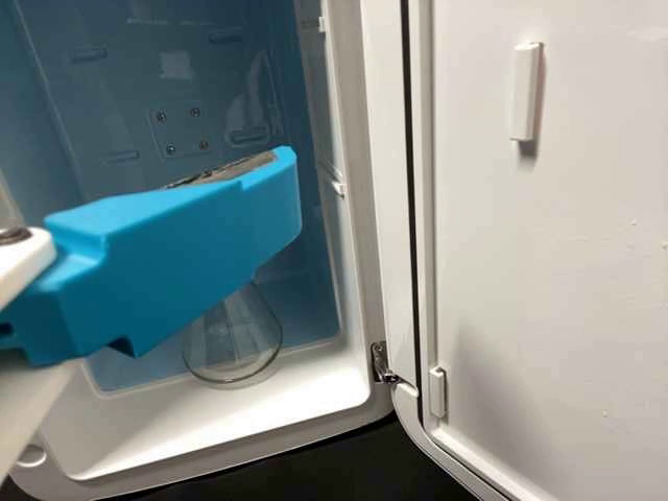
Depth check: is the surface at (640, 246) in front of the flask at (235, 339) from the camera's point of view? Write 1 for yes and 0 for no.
1
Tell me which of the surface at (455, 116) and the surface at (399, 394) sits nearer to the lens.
surface at (455, 116)
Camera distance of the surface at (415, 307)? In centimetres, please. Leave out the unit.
26.1
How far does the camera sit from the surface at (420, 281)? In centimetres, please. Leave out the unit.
25.0
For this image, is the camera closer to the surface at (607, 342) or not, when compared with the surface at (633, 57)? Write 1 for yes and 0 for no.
0
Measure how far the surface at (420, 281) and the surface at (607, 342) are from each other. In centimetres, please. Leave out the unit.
9.3
